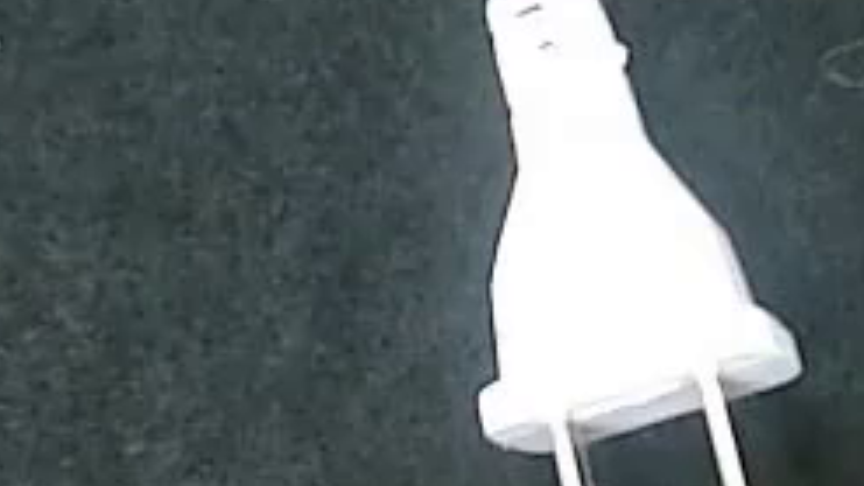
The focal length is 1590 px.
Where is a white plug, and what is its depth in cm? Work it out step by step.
Pixel: (627, 316)
Endpoints: (499, 348), (720, 226)
Size in the image = sqrt((720 - 499)**2 + (348 - 226)**2) = 252 px
Actual size ~ 1.9 cm
Depth = focal length * actual size / size in the image = 1590 * 1.9 / 252 = 12.0 cm
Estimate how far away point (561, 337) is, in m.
0.123
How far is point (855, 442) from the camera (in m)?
0.134
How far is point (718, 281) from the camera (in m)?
0.121
